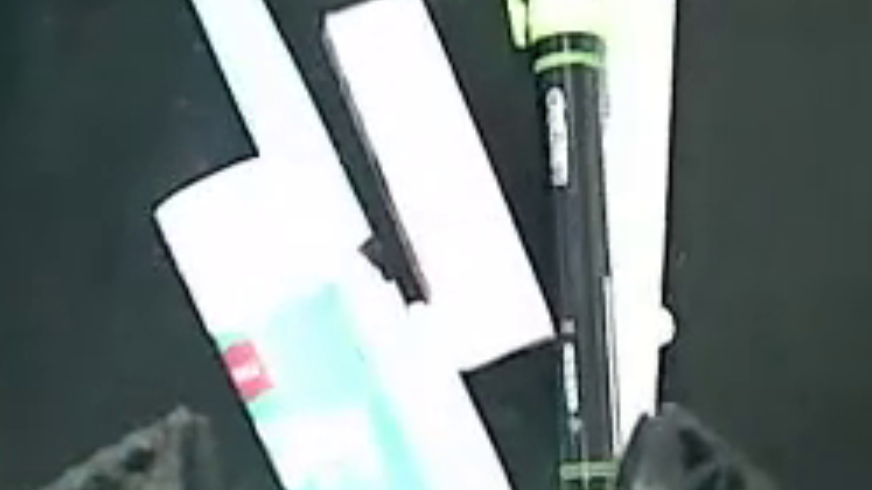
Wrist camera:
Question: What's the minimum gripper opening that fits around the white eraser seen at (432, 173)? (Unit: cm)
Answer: I'd put it at 1.8 cm.

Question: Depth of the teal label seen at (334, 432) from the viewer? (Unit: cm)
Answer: Roughly 25.9 cm.

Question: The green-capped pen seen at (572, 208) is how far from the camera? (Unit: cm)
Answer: Its depth is about 26.5 cm.

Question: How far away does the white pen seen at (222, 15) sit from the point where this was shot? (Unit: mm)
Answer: Approximately 270 mm.

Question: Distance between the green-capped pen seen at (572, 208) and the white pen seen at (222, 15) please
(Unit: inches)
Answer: Estimated: 2.7 in.

